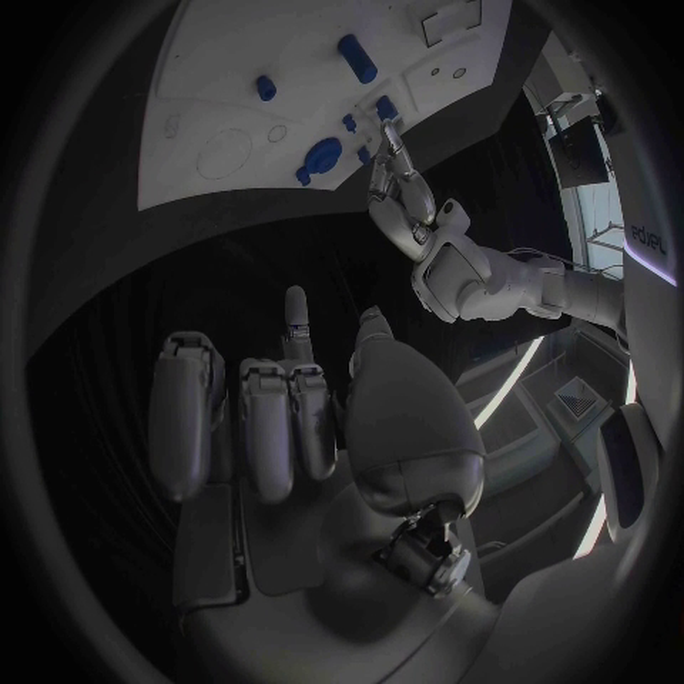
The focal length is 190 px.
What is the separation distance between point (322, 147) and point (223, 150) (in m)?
0.142

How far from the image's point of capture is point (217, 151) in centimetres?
13.4

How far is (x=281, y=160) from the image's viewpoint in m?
0.212

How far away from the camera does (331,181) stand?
1.173ft

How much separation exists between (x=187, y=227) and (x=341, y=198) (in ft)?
1.336

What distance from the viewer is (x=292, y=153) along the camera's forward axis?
21.1 centimetres

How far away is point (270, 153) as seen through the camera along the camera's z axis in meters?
0.186

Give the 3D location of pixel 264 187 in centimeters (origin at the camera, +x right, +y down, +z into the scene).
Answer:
(-11.4, -19.3, 24.7)

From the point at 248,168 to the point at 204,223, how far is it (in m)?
0.104

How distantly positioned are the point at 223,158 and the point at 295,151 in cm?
10.6

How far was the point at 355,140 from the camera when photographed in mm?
251

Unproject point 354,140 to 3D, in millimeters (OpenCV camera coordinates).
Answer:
(28, -269, 249)

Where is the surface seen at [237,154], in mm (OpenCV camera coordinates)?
(-112, -168, 156)

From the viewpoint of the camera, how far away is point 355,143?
0.258 m

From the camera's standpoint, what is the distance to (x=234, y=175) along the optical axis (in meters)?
0.184

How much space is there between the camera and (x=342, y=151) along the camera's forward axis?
268mm
